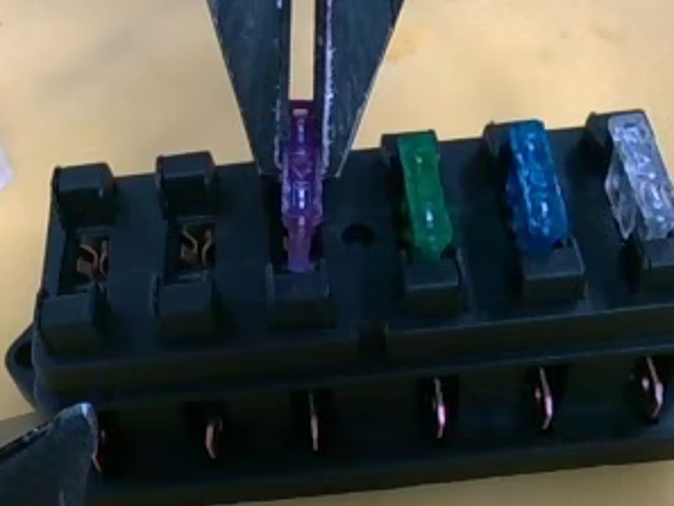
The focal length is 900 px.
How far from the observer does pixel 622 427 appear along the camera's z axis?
134 millimetres

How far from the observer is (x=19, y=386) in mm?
134

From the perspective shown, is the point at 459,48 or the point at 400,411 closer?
the point at 400,411

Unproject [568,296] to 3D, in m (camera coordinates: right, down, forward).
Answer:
(0.032, 0.006, 0.125)

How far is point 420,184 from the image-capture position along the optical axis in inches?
5.22

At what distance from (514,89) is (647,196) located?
0.066 m

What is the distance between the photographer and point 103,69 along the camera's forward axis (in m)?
0.198

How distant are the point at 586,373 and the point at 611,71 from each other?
0.085 metres

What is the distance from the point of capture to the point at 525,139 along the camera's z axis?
0.446 ft

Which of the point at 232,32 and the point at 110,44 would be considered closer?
the point at 232,32

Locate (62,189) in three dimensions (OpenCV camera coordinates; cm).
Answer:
(-4.1, -0.9, 13.6)

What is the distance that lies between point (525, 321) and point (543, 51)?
3.62 inches

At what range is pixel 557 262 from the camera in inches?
4.89

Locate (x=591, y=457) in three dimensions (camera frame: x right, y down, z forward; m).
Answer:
(0.039, 0.031, 0.135)

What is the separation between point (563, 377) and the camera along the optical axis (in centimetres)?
13.1

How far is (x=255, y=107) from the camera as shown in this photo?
0.118 m

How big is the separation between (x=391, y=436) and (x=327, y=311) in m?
0.025

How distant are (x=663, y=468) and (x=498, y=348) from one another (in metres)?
0.036

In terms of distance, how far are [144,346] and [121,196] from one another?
3.0cm

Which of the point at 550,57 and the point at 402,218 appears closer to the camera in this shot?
the point at 402,218

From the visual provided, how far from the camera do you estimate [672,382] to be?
5.22 inches
